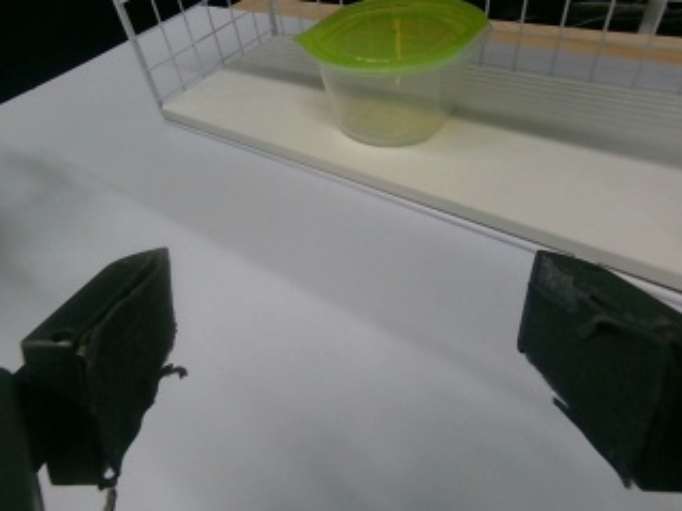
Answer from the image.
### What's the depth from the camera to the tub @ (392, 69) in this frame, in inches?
9.8 inches

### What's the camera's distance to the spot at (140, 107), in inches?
16.5 inches

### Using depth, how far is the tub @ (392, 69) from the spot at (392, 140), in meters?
0.056 meters

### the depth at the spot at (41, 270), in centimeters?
27.7 centimeters

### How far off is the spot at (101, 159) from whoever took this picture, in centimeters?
36.2 centimeters

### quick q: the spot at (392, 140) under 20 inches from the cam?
yes

